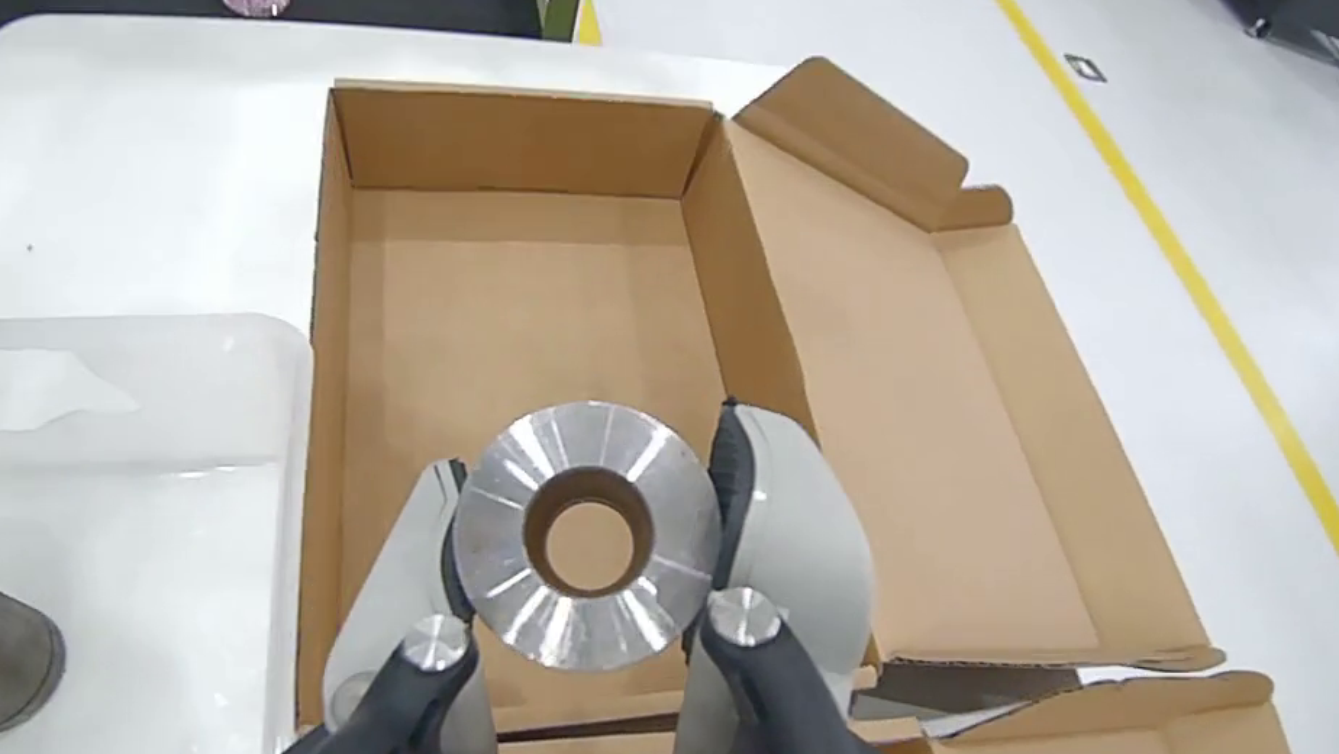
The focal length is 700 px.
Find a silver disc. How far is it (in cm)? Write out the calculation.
Position in the image: (576, 453)
Edge pixels: (586, 402), (586, 670)
Span in the image = 670 - 402 = 268 px
Actual span: about 4.3 cm
Depth = focal length * actual span / span in the image = 700 * 4.3 / 268 = 11.2 cm
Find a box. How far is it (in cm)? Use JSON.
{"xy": [807, 255], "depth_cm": 37.2}
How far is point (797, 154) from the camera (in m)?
0.418
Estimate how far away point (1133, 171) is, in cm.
172.2
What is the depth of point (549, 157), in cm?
40.5
